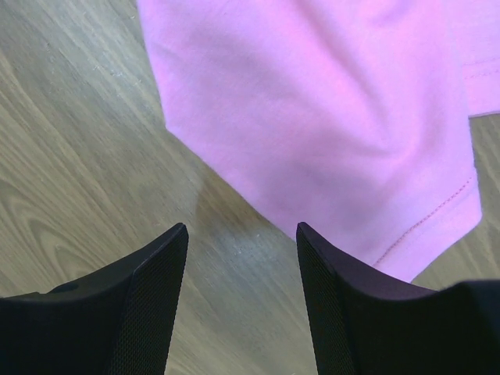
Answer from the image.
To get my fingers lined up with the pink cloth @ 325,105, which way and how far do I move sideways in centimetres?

right: 3.9

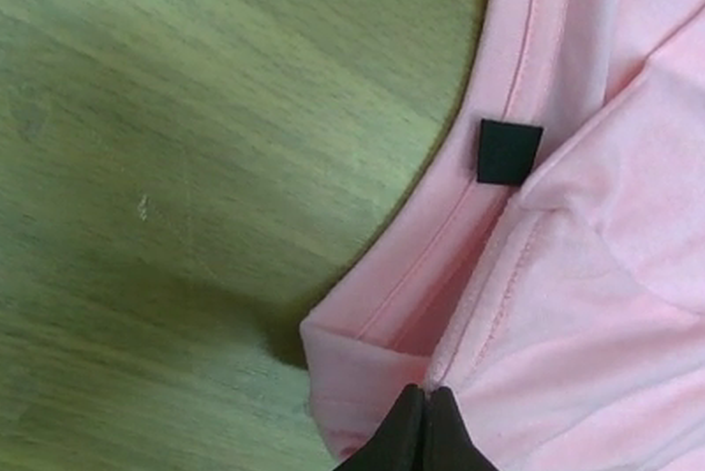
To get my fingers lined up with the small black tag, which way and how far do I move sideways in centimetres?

right: 1.9

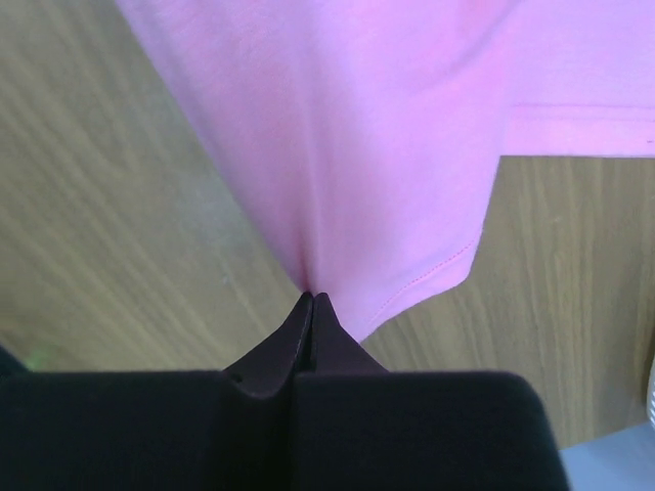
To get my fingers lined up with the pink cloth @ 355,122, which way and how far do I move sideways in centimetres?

right: 1.6

